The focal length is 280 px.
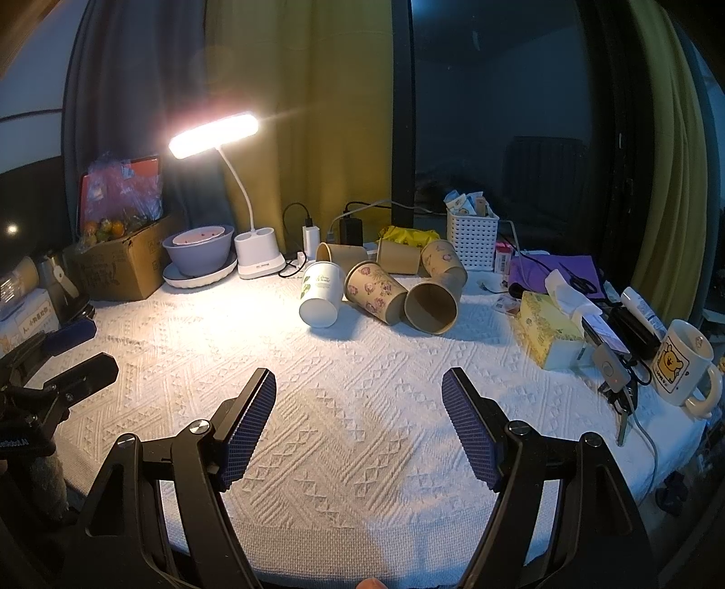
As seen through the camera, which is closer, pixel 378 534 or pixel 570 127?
pixel 378 534

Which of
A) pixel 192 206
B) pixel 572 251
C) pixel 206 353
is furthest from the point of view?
pixel 572 251

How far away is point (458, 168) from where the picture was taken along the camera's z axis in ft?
2.036

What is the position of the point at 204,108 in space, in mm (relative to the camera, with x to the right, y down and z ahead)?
(-318, -389, 407)

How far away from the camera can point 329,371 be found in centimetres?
31.3

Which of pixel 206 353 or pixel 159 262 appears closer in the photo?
pixel 206 353

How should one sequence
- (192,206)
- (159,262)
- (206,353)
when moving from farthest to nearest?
(192,206)
(159,262)
(206,353)

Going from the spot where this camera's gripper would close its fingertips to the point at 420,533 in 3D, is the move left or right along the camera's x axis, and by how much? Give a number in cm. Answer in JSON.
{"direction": "right", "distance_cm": 4.3}

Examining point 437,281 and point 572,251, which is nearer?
point 437,281

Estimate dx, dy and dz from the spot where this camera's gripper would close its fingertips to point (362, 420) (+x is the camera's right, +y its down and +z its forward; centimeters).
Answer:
(0.2, 8.1, 12.0)

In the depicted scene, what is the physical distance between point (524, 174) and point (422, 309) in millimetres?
620

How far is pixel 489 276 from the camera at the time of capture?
1.718 feet

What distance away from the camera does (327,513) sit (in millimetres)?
165

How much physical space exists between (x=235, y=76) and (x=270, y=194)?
276 mm

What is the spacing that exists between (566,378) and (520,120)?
0.742m

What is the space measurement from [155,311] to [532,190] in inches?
40.10

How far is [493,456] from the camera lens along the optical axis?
0.219ft

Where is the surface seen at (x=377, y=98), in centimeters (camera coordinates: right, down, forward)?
(3.5, -39.1, 44.4)

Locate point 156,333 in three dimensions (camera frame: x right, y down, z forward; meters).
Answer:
(-0.325, 0.057, 0.357)

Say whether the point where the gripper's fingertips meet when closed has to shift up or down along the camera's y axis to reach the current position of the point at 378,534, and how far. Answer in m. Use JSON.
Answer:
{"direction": "down", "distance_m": 0.136}

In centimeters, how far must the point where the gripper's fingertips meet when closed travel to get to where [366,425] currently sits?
14.2

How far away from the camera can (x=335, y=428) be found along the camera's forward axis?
0.790ft

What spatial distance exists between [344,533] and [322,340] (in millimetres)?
247

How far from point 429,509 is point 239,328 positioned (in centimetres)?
34.1

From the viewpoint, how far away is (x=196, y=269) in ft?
1.654

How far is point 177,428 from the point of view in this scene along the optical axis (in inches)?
8.65

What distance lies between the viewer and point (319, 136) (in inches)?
19.50
